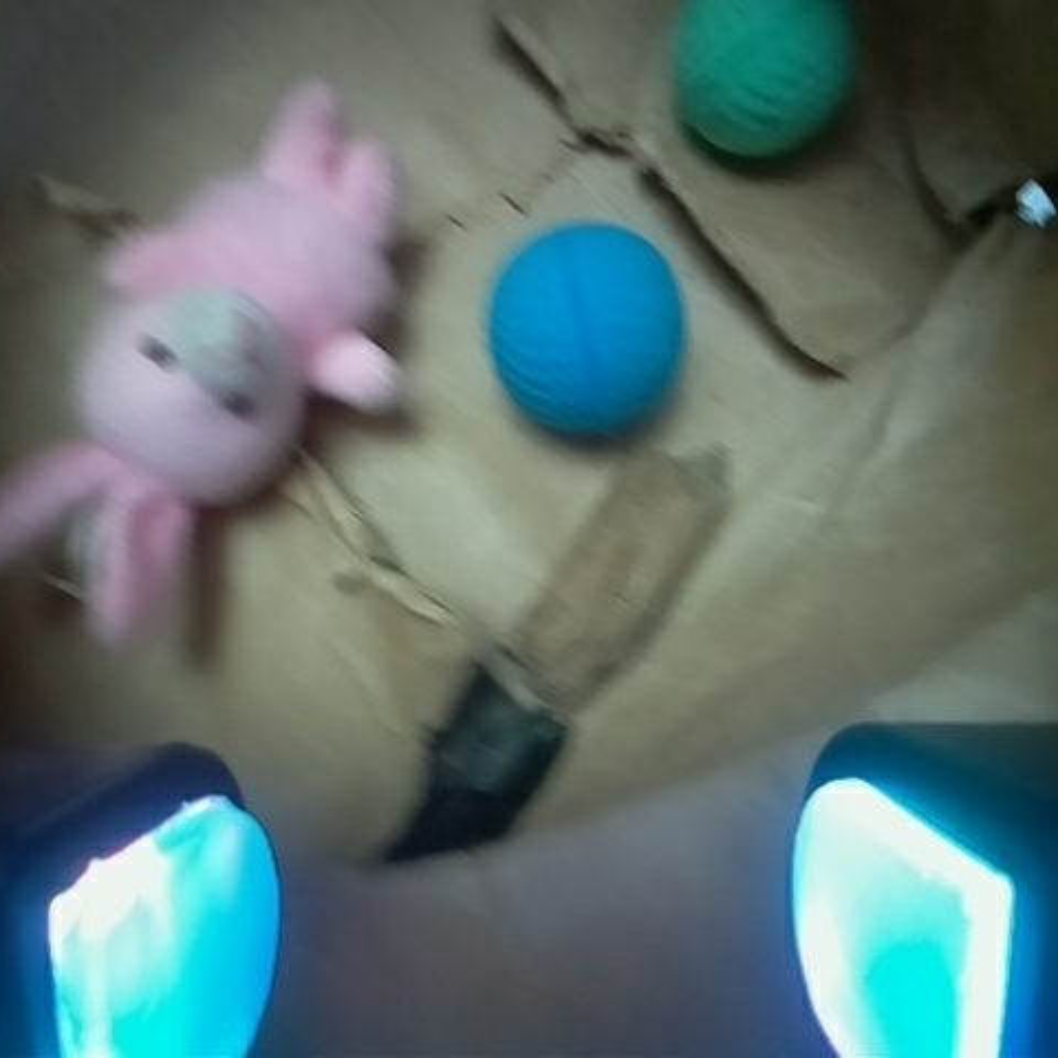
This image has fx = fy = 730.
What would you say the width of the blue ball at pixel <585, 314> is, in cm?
The true width of the blue ball at pixel <585, 314> is 3.7 cm.
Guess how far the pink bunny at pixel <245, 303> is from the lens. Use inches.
Measured from the camera, the pink bunny at pixel <245, 303> is 4.7 in away.
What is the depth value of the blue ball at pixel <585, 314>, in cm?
The camera is separated from the blue ball at pixel <585, 314> by 13.0 cm.
